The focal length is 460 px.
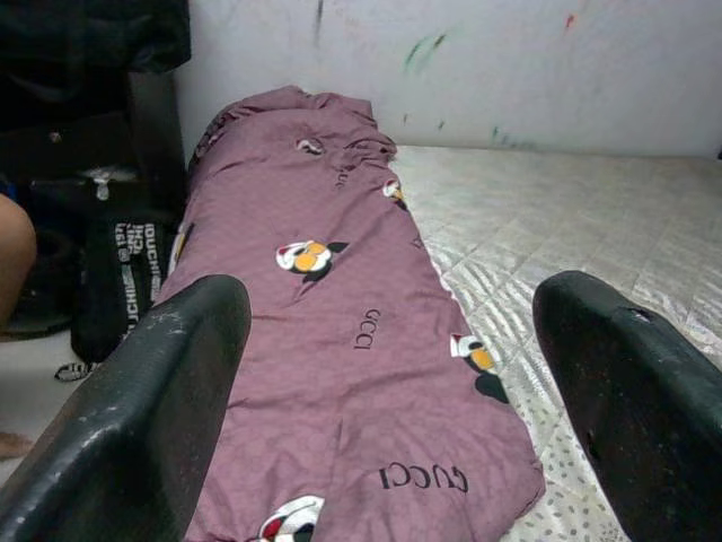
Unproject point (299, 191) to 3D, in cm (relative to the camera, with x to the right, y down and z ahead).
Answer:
(-13.6, -16.6, 95.8)

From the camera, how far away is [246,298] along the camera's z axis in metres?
0.104

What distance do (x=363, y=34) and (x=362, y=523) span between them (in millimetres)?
1202

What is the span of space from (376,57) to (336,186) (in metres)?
0.496

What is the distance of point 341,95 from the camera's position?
4.254 ft

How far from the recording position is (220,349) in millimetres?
84

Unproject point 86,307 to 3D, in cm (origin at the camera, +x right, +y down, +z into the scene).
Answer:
(-63.4, 8.3, 103.9)

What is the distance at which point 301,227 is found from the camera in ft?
2.807

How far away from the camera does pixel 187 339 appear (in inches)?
2.75

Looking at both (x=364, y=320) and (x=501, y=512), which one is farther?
(x=364, y=320)

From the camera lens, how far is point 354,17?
120.2 centimetres

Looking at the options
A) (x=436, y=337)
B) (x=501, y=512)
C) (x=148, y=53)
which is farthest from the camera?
(x=148, y=53)

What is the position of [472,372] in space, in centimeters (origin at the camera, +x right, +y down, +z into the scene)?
(13.8, 12.9, 58.6)

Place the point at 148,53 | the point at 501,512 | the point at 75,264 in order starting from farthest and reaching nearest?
the point at 75,264, the point at 148,53, the point at 501,512

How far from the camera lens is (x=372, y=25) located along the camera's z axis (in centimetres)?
121.8

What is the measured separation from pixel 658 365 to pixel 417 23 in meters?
1.359

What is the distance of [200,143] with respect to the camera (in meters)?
1.234

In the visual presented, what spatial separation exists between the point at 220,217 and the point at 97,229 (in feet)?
1.179

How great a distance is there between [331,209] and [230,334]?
2.739 feet

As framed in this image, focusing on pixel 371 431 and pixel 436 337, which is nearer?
pixel 371 431

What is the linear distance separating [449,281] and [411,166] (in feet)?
1.764

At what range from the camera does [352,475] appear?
0.428m
